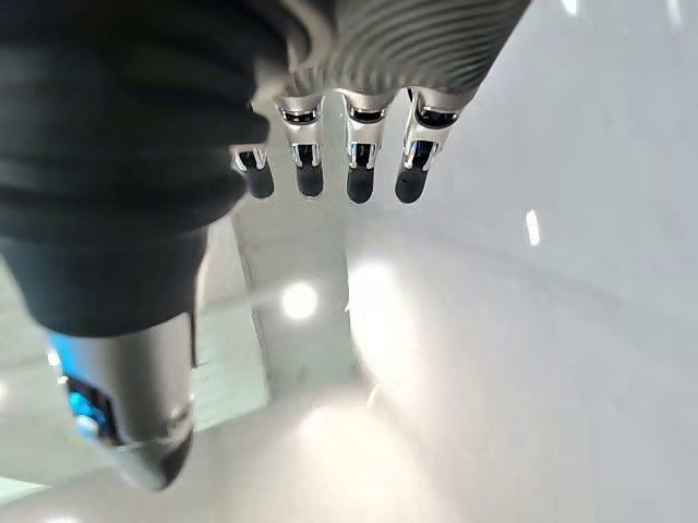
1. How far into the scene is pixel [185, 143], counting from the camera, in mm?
55 mm
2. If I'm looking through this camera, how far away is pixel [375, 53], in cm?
7.7 cm
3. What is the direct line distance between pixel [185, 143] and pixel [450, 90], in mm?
78 mm
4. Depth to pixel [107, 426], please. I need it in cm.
7.1 cm
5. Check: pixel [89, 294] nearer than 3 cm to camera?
no
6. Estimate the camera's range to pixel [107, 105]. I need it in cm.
4.7 cm
